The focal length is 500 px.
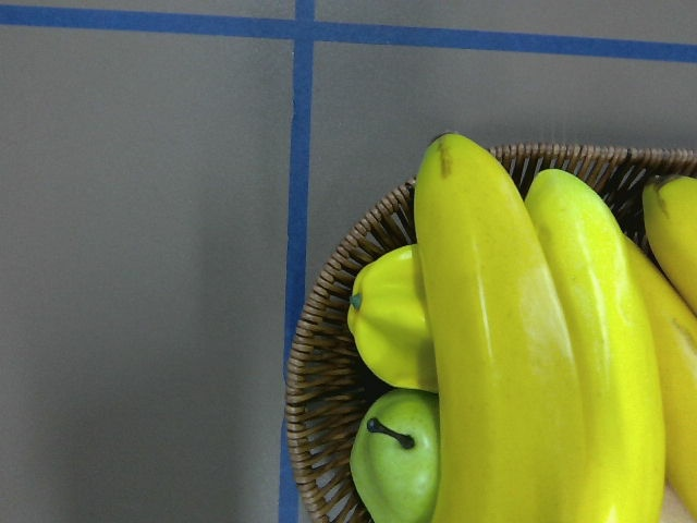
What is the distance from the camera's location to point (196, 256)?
0.843ft

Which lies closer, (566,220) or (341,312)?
(566,220)

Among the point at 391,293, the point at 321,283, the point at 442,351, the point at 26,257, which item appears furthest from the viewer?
the point at 26,257

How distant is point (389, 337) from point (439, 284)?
39 millimetres

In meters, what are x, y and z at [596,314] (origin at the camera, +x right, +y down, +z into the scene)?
(0.077, 0.017, 0.157)

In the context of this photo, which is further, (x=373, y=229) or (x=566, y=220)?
(x=373, y=229)

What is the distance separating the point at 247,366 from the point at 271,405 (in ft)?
0.078

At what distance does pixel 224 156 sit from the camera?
258mm

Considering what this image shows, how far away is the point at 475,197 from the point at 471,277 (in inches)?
1.16

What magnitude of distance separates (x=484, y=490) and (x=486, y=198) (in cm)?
9.2

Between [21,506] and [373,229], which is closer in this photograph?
[373,229]

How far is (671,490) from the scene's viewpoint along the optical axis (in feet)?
0.550

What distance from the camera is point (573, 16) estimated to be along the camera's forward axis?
0.270 metres

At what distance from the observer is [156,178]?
0.255 metres

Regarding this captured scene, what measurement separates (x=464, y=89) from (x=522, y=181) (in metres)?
0.064

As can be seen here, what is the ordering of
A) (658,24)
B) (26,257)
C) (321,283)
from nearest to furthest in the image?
1. (321,283)
2. (26,257)
3. (658,24)

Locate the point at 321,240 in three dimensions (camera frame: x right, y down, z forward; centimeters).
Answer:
(-1.4, -1.0, 26.1)

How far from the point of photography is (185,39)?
0.256 m

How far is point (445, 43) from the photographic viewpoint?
0.871ft

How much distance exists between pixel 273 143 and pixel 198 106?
1.66 inches

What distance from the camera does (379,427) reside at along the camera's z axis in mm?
190

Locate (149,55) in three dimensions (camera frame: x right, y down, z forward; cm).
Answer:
(-10.1, -10.4, 25.5)

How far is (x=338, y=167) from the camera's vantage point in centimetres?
26.2
